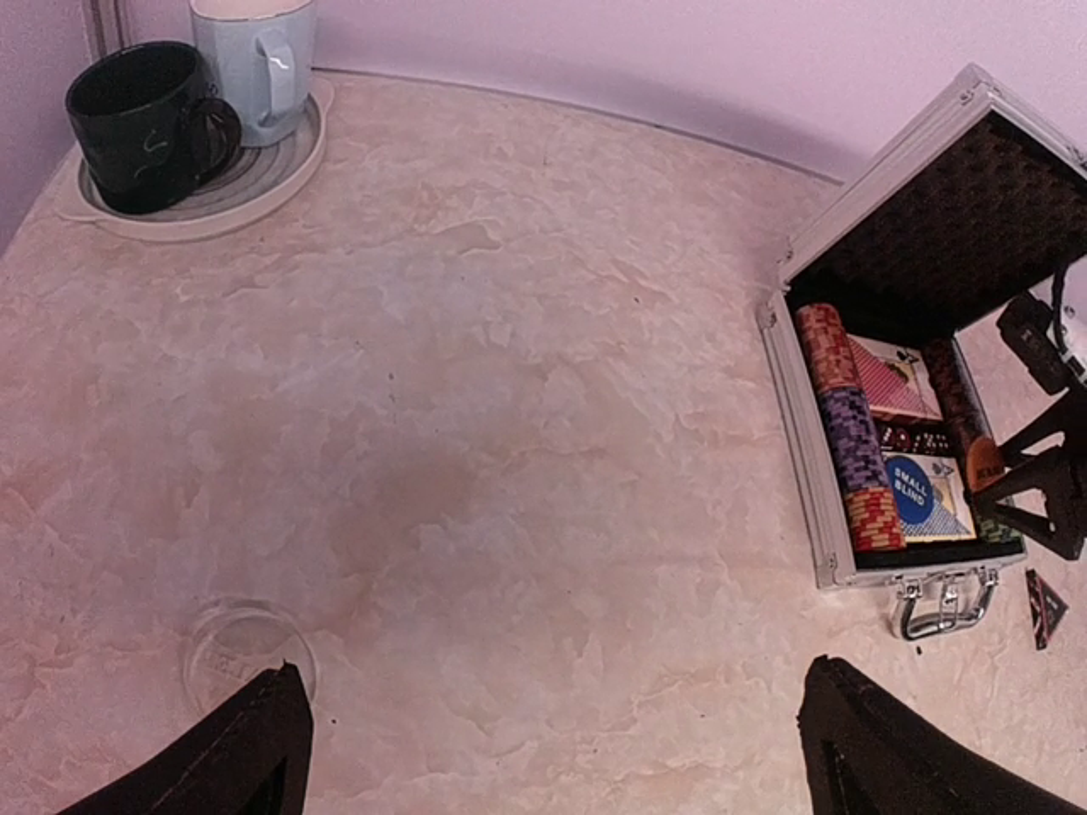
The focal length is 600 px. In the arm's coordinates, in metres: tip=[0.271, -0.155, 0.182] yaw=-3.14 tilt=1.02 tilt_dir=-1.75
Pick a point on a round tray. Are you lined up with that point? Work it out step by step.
Round tray: at (262, 179)
Going straight down, the gripper lands at: (442, 720)
Offset right in the picture ≈ -0.149 m
Offset up in the picture ≈ 0.309 m
Picture right, in the arm's axes = (cos(yaw), sin(yaw)) = (cos(-3.14), sin(-3.14)) = (-1.000, -0.002)
Picture up, in the arm's axes = (-sin(yaw), cos(yaw)) = (0.002, -1.000)
Move = offset right × picture right + offset up × picture up = -0.149 × (-1.000, -0.002) + 0.309 × (0.002, -1.000) = (0.150, -0.309) m
Goal = tip + move = (0.271, -0.155) + (0.150, -0.309) = (0.421, -0.464) m
Distance to move = √(0.150² + (-0.309)²) = 0.343 m
Lined up (within 0.02 m)? 0.343 ≥ 0.02, so no
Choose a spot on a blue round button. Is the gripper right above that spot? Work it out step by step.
Blue round button: at (914, 496)
Going straight down, the gripper lands at: (442, 720)
Offset right in the picture ≈ 0.292 m
Offset up in the picture ≈ 0.118 m
Picture right, in the arm's axes = (cos(yaw), sin(yaw)) = (cos(-3.14), sin(-3.14)) = (-1.000, -0.002)
Picture up, in the arm's axes = (-sin(yaw), cos(yaw)) = (0.002, -1.000)
Move = offset right × picture right + offset up × picture up = 0.292 × (-1.000, -0.002) + 0.118 × (0.002, -1.000) = (-0.292, -0.119) m
Goal = tip + move = (0.271, -0.155) + (-0.292, -0.119) = (-0.021, -0.274) m
Distance to move = √((-0.292)² + (-0.119)²) = 0.315 m
Lined up (within 0.02 m)? 0.315 ≥ 0.02, so no
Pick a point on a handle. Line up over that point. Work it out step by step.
Handle: at (213, 119)
Going straight down, the gripper lands at: (442, 720)
Offset right in the picture ≈ -0.170 m
Offset up in the picture ≈ 0.286 m
Picture right, in the arm's axes = (cos(yaw), sin(yaw)) = (cos(-3.14), sin(-3.14)) = (-1.000, -0.002)
Picture up, in the arm's axes = (-sin(yaw), cos(yaw)) = (0.002, -1.000)
Move = offset right × picture right + offset up × picture up = -0.170 × (-1.000, -0.002) + 0.286 × (0.002, -1.000) = (0.171, -0.286) m
Goal = tip + move = (0.271, -0.155) + (0.171, -0.286) = (0.442, -0.441) m
Distance to move = √(0.171² + (-0.286)²) = 0.333 m
Lined up to begin with (within 0.02 m)? 0.333 ≥ 0.02, so no
